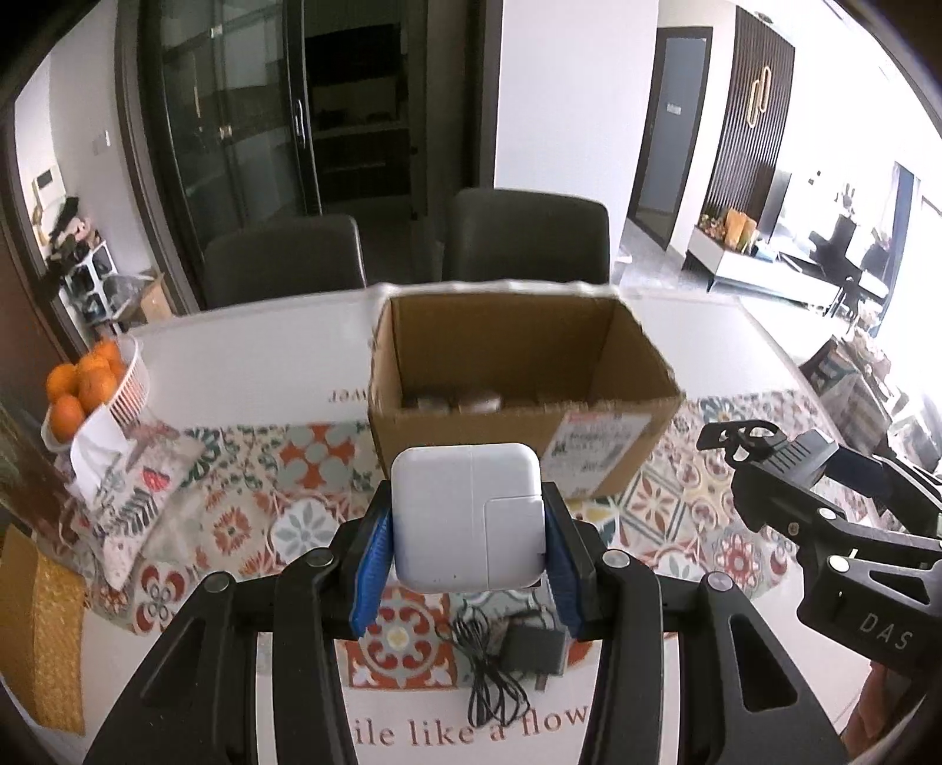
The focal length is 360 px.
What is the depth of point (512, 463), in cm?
10.1
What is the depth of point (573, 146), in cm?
110.4
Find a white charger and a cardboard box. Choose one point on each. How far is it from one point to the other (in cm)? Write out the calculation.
White charger: at (469, 529), depth ≈ 9.6 cm
Cardboard box: at (587, 391), depth ≈ 43.1 cm
Gap in the image plane ≈ 15.5 cm
Depth gap = 43.1 - 9.6 = 33.5 cm
Straight-line distance = √(gap in the image plane² + depth gap²) = √(15.5² + 33.5²) = 36.9 cm
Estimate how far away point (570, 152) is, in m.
1.125
